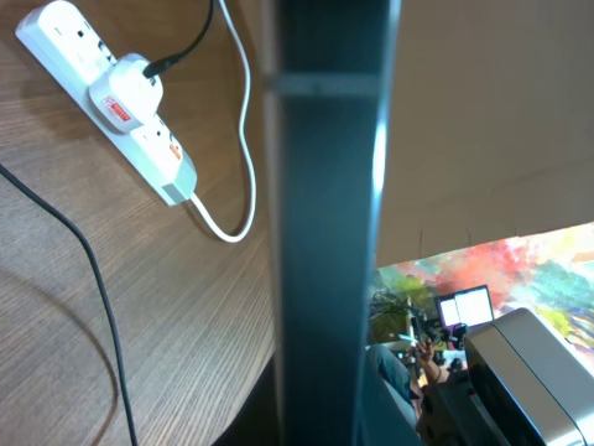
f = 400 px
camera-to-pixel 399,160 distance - 868 mm
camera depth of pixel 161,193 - 434 mm
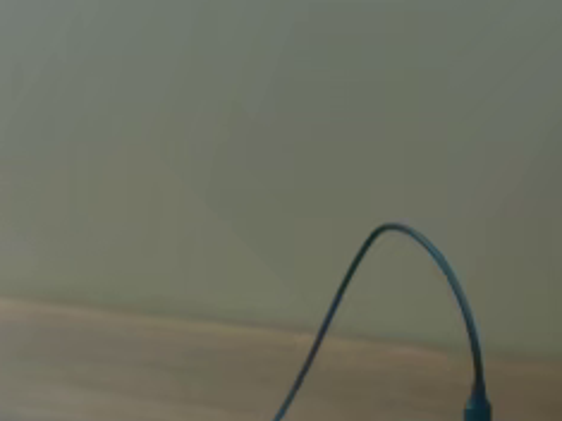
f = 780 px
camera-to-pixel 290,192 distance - 641 mm
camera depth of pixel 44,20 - 644 mm
